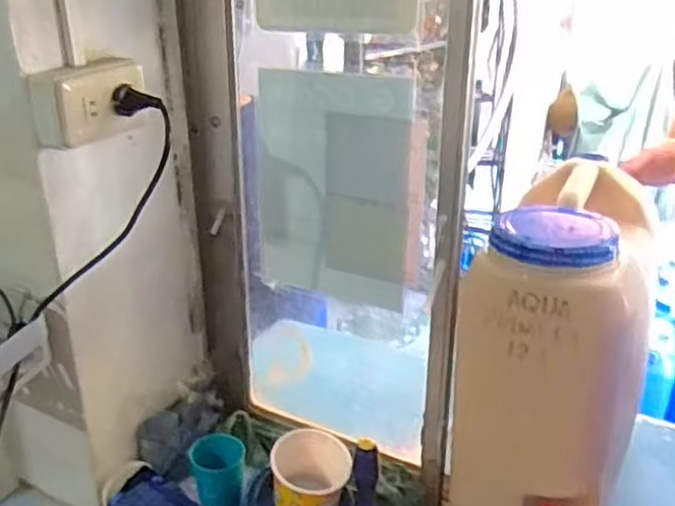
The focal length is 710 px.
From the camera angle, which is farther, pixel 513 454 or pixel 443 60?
pixel 513 454

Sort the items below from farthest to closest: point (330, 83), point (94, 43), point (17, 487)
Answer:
point (17, 487) → point (330, 83) → point (94, 43)

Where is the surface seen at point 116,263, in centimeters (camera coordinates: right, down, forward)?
(-27.3, 1.3, 85.3)

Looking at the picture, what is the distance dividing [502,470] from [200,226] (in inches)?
19.15

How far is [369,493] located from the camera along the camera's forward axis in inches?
35.05

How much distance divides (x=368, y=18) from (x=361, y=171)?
0.173 metres

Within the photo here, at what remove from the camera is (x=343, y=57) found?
80.8cm

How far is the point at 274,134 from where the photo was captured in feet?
2.905

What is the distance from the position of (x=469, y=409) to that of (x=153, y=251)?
17.22 inches

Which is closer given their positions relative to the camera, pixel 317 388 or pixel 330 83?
pixel 330 83

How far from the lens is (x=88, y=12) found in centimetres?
72.8

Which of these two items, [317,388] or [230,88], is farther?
[317,388]

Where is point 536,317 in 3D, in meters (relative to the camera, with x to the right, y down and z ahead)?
(0.194, 0.063, 0.728)

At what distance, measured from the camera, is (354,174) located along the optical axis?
85.0 cm

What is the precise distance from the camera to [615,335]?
73.6 cm

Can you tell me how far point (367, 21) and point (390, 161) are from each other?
0.516 ft

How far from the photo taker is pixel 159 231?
0.910 meters

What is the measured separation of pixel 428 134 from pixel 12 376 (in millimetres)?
524

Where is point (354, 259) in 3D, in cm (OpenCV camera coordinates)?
(2.0, 0.7, 89.2)

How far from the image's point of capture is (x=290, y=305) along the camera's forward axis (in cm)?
96.1

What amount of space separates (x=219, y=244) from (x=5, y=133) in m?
0.329

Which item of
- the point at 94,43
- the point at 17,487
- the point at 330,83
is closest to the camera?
the point at 94,43

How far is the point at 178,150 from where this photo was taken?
2.945 feet
